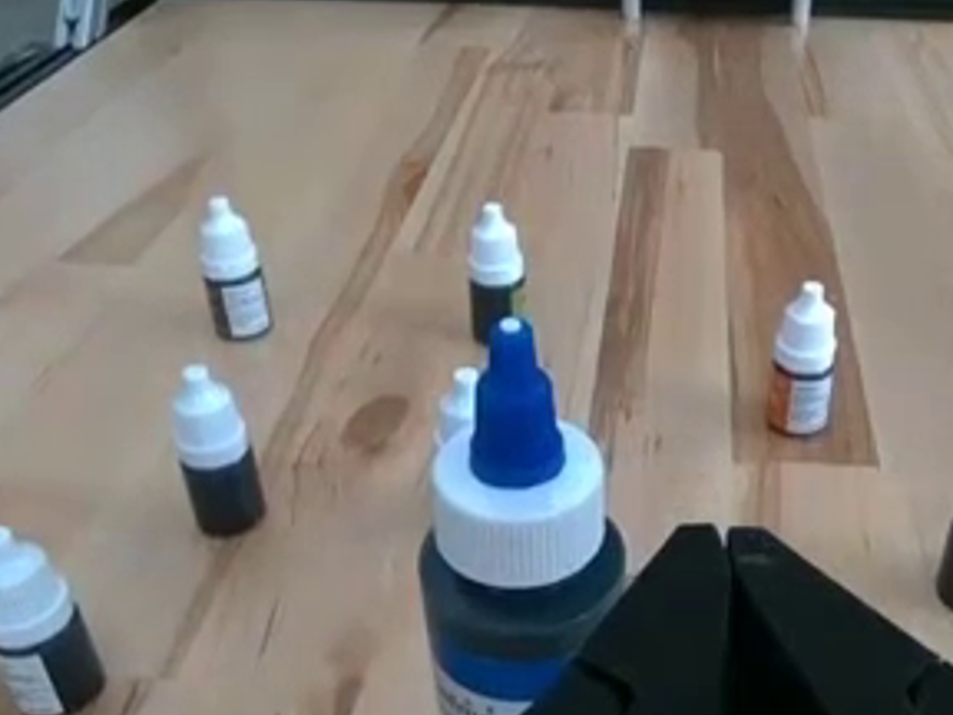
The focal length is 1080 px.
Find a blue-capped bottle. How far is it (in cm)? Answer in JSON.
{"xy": [521, 551], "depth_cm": 16.5}
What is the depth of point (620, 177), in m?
0.487
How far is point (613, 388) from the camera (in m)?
0.354
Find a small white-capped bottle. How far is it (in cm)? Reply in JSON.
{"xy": [805, 345], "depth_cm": 31.6}
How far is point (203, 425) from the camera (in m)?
0.276
